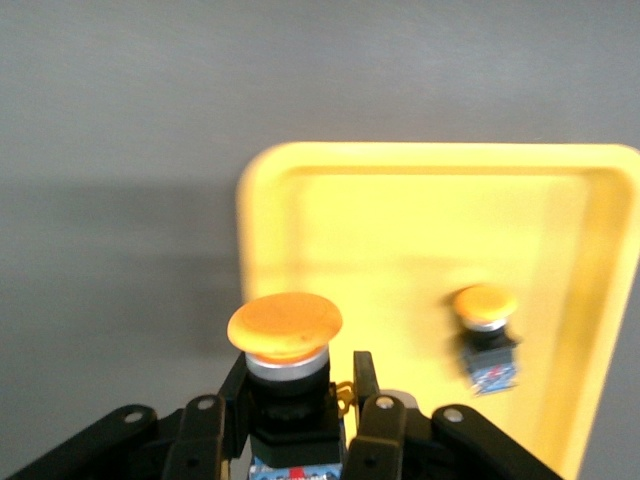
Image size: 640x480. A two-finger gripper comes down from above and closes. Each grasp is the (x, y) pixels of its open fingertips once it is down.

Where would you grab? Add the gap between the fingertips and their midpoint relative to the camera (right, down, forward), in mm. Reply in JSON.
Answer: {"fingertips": [[442, 342], [520, 326]], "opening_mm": 61, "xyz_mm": [123, 72, 299]}

